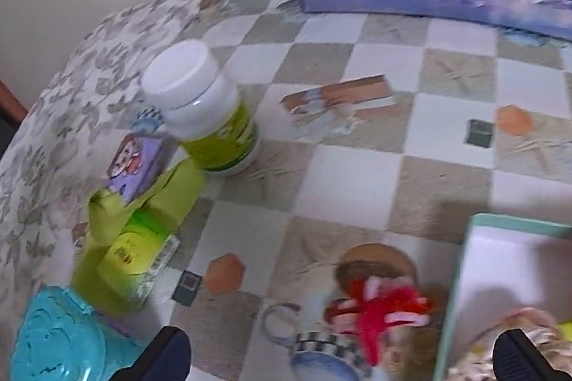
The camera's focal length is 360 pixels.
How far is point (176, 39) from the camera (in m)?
0.402
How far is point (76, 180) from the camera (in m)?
0.327
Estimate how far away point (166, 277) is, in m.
0.255
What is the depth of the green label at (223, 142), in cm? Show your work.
True span ≈ 5.3 cm
Opposite edges: (195, 162), (254, 122)
Apparent span = √((254 − 195)² + (162 − 122)²) = 71 px
Distance from the camera = focal length × true span / apparent span = 360 × 5.3 / 71 = 26.9 cm
